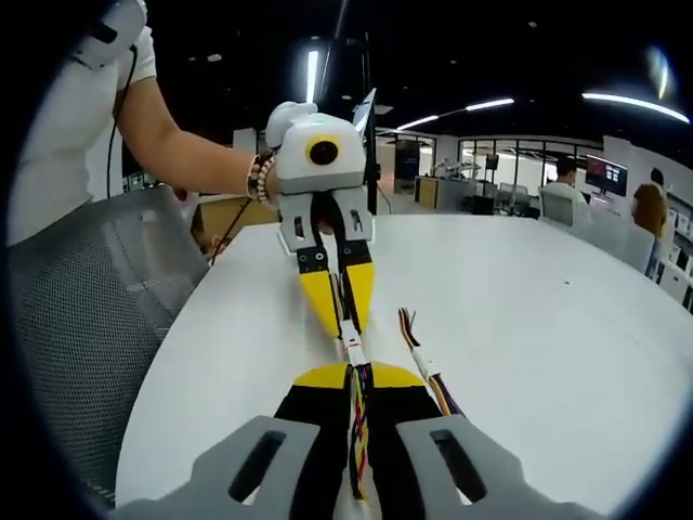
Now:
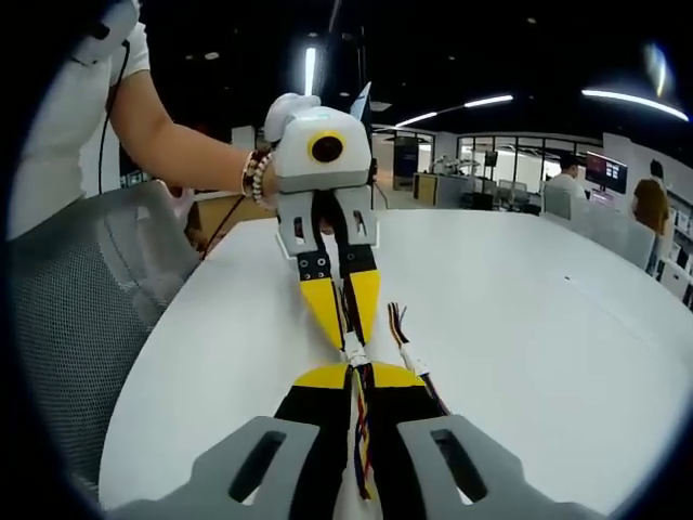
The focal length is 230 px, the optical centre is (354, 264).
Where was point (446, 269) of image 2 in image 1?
[449, 273]
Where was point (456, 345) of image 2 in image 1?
[460, 345]
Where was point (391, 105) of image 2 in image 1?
[392, 108]
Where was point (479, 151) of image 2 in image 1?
[480, 154]
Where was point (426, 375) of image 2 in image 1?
[437, 376]
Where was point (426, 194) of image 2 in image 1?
[427, 197]
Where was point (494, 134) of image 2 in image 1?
[495, 138]
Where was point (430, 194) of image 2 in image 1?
[431, 197]
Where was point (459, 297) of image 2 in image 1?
[462, 300]
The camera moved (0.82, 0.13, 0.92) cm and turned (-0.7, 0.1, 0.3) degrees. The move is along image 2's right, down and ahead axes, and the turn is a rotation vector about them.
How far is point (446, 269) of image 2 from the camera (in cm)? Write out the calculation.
Same point in image 1: (449, 273)
Lens distortion: small
Without the rotation = (449, 273) rotated by (0.7, -0.1, -0.3) degrees = (449, 270)
Shift in x = 449 - 446 = 3 px, too small to triangulate
Depth by eye ≈ 30.6 cm
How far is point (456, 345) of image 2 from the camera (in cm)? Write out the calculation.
Same point in image 1: (460, 345)
Lens distortion: too large to triangulate
Depth by eye ≈ 17.2 cm
